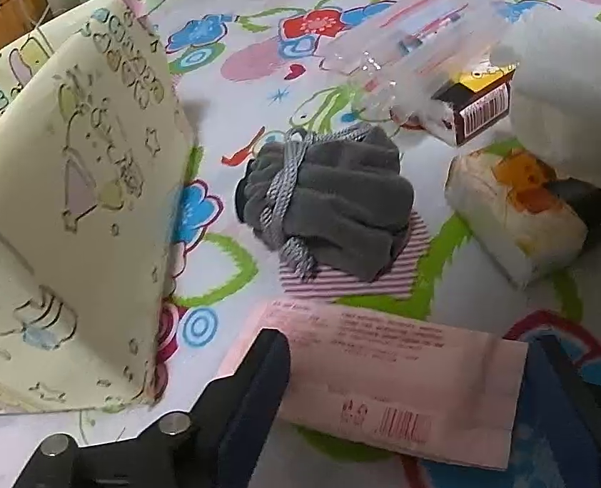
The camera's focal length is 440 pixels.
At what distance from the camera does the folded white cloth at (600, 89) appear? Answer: approx. 7.2 cm
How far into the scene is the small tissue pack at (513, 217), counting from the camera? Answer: approx. 12.7 cm
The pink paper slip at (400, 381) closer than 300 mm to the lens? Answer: yes
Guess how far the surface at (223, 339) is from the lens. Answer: approx. 15.5 cm
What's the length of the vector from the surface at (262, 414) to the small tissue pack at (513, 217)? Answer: approx. 9.6 cm
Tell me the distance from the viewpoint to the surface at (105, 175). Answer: approx. 13.8 cm
